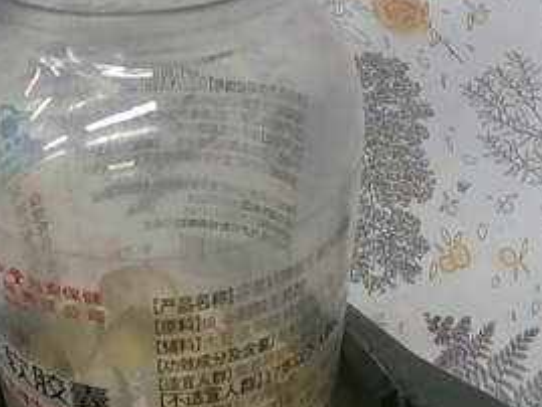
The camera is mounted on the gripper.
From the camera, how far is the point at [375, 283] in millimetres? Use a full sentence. The image puts the point at [375, 283] at a depth of 391 millimetres.
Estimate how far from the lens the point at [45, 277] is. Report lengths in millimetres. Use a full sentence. The point at [45, 277] appears at a camera distance of 84 millimetres.
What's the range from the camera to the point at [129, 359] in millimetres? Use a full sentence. The distance from the camera to the point at [129, 359] is 87 millimetres.
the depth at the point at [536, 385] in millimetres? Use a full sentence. The z-distance from the camera to the point at [536, 385] is 383 millimetres.
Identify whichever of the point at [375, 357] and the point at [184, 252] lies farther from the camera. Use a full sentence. As for the point at [375, 357] and the point at [184, 252], the farther away is the point at [375, 357].
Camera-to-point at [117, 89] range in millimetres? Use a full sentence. The point at [117, 89] has a depth from the camera of 76 millimetres.
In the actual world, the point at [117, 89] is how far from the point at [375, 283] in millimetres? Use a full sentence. A string stretched from the point at [117, 89] to the point at [375, 283] would measure 326 millimetres.
